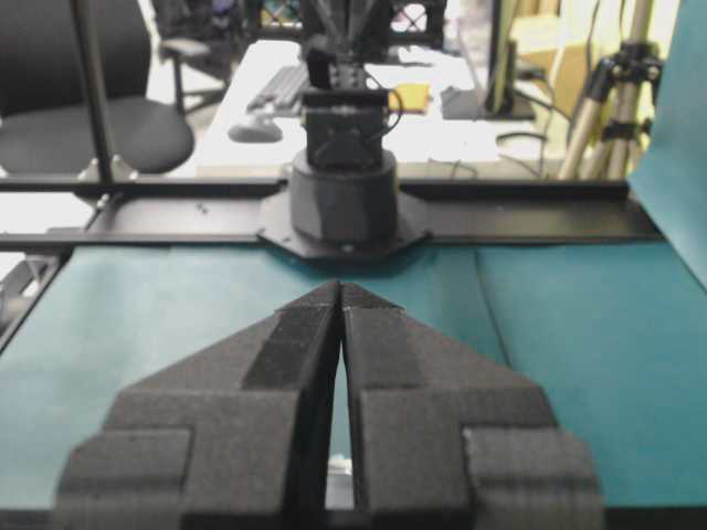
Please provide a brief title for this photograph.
Robot workspace before an office desk
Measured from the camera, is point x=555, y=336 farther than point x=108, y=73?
No.
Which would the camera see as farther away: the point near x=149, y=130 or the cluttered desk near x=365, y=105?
The point near x=149, y=130.
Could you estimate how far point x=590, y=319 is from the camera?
0.67 m.
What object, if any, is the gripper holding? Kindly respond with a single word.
Nothing
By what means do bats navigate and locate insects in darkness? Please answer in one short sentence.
Many bats use echolocation, emitting calls and interpreting the returning echoes.
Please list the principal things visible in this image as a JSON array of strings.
["gripper fingers", "teal work surface", "black metal frame", "black robot base", "desk", "keyboard", "computer mouse", "black chair", "tripod"]
